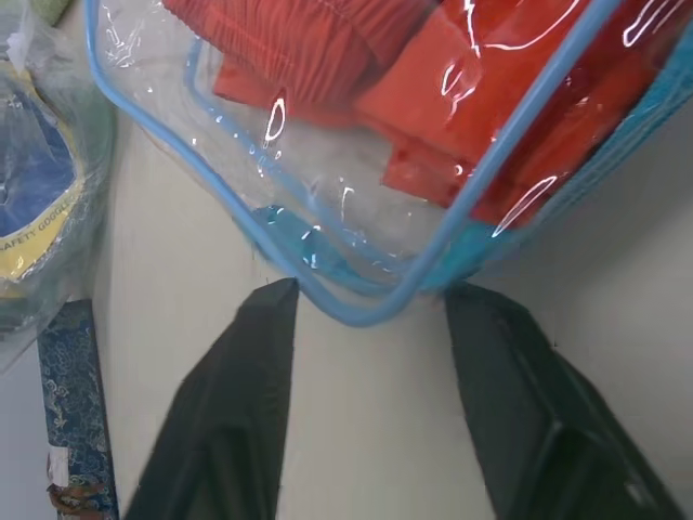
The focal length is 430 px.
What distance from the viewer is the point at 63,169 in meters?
0.279

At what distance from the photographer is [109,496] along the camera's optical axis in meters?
0.303

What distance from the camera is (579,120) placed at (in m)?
0.075

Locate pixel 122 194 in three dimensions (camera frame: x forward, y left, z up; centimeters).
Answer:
(27.5, 14.5, 4.4)

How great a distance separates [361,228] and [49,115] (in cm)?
24.5

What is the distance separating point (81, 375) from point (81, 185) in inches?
5.33

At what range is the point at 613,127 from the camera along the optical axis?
0.074m

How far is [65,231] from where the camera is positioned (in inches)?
11.22

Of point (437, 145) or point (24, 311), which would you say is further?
point (24, 311)

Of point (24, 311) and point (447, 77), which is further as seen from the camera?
point (24, 311)

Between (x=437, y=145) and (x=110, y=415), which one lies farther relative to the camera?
(x=110, y=415)

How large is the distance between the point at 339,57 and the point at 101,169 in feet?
0.750

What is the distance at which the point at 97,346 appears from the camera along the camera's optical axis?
301mm

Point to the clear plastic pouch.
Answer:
[358, 271]

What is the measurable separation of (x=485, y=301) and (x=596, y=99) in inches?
1.59

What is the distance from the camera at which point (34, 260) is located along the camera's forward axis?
28.9 cm

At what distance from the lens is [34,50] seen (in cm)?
26.2

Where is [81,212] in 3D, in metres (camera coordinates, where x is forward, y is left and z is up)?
(0.282, 0.177, 0.033)
